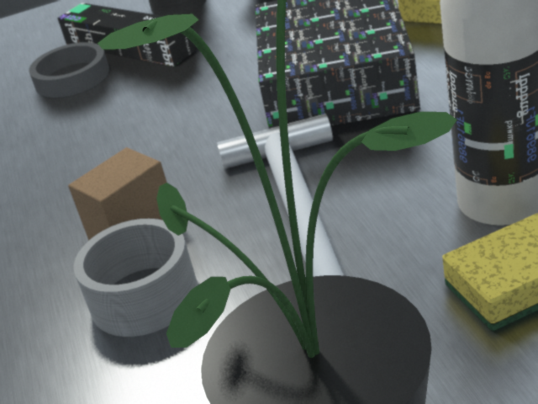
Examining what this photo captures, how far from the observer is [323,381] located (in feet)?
1.690

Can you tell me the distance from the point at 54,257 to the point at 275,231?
8.06 inches

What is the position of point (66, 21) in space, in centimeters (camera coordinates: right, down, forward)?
(-25.9, -23.1, 121.4)

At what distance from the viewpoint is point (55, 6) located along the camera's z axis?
1.364m

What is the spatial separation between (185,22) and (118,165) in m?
0.504

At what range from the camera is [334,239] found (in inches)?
31.76

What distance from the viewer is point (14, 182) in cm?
98.3

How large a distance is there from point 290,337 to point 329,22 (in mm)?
532

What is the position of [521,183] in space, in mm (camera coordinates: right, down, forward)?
(202, -15, 757)

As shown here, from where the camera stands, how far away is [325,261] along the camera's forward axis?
74.5cm

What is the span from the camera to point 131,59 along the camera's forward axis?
117.2 centimetres

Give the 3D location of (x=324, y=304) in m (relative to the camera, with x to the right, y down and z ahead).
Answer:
(0.033, 0.061, 0.565)

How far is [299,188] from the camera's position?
83.4cm

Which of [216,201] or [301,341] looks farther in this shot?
[216,201]

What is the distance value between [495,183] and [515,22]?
5.48 inches

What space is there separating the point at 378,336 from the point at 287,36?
525mm

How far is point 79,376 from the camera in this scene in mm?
728

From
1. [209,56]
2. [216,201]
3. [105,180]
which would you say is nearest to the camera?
[209,56]

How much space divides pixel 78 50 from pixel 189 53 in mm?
145

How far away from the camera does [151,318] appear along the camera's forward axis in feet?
2.447

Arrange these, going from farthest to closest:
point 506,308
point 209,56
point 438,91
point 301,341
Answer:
point 438,91 → point 506,308 → point 301,341 → point 209,56

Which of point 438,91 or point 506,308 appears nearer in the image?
point 506,308
